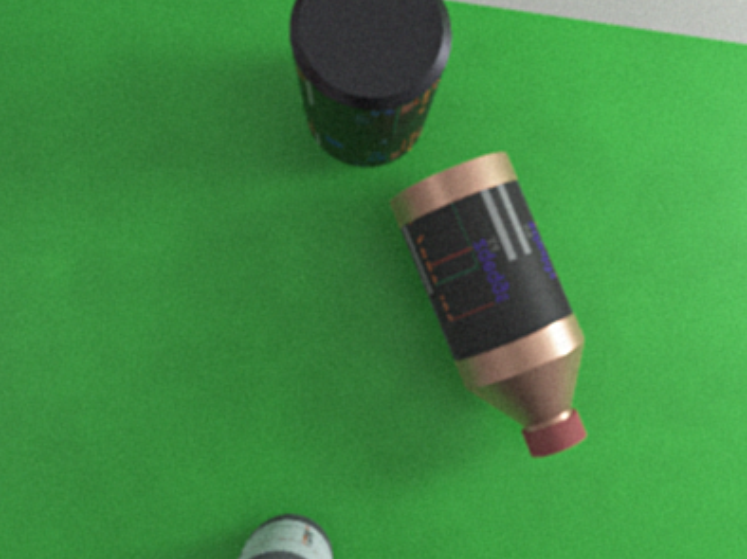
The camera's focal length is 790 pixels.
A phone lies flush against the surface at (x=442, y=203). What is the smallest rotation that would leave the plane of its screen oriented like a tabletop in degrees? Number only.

23

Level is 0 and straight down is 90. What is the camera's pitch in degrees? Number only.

86

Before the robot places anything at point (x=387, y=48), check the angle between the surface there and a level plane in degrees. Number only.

0

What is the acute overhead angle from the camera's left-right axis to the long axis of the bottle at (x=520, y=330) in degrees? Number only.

68

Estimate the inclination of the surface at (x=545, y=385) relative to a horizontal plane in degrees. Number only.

34

